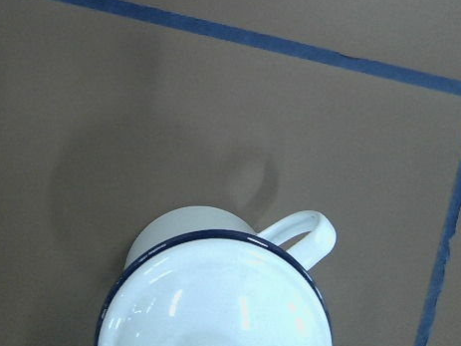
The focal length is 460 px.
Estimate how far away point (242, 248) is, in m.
0.202
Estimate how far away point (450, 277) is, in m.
0.317
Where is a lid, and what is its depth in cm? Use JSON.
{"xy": [216, 298], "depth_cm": 19.6}
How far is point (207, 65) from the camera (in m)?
0.304
